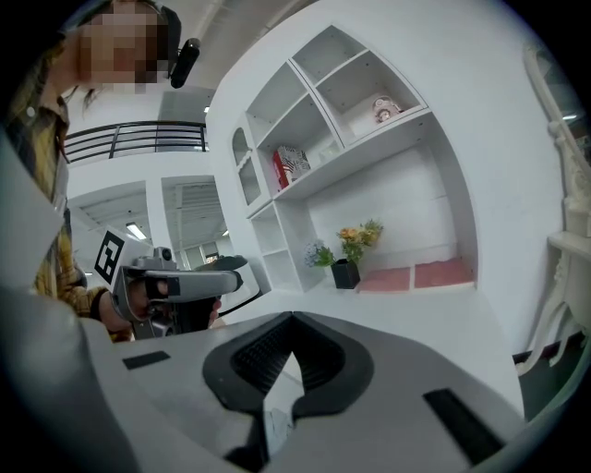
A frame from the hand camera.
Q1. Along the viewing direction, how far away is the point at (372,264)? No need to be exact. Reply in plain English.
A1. That's 62 centimetres.

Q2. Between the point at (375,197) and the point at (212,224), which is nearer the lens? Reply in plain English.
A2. The point at (375,197) sits closer.

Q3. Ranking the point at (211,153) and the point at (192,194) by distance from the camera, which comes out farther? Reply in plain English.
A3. My answer is the point at (192,194).

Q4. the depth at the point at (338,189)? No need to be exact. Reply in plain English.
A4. Depth: 66 centimetres.

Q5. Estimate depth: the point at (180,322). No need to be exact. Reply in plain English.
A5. Estimated at 14 centimetres.

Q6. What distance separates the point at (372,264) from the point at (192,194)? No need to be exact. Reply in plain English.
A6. About 276 centimetres.

